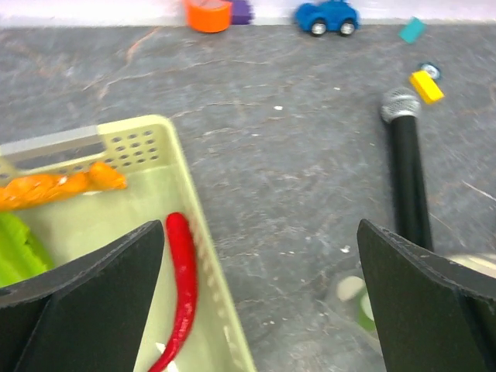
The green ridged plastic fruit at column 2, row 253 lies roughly 25.1 cm from the fingertips.
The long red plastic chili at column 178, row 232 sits 20.3 cm from the gripper's fingertips.
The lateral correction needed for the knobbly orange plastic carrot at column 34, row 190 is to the left.
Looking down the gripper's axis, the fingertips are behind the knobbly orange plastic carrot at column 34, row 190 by 10.4 cm.
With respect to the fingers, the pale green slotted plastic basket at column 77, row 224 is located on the left.
